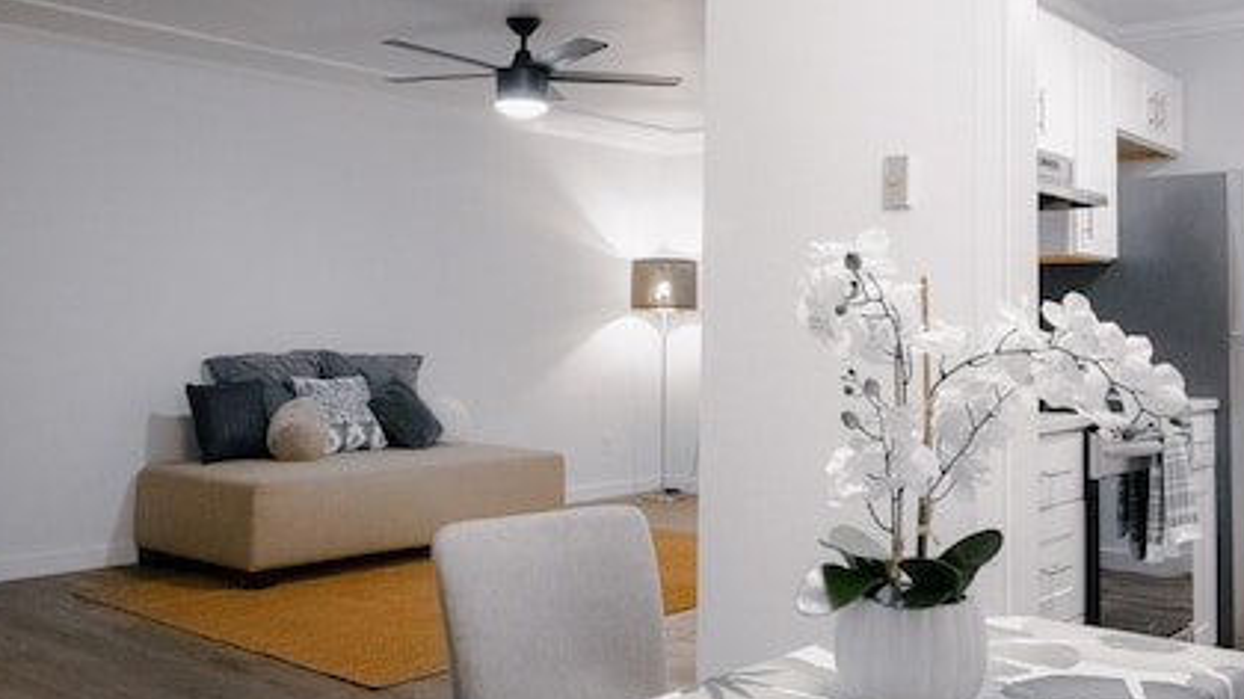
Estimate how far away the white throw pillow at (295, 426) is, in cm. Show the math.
Opposite edges: (267, 433), (332, 433)
Real span ≈ 30.8 cm
Span in the image = 332 − 267 = 65 px
Focal length ≈ 1220 px
Distance from the camera = focal length × real span ÷ span in the image = 1220 × 30.8 ÷ 65 = 578.1 cm
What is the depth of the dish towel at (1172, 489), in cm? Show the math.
Opposite edges: (1172, 424), (1172, 555)
Real span ≈ 39.9 cm
Span in the image = 555 − 424 = 131 px
Distance from the camera = focal length × real span ÷ span in the image = 1220 × 39.9 ÷ 131 = 371.6 cm
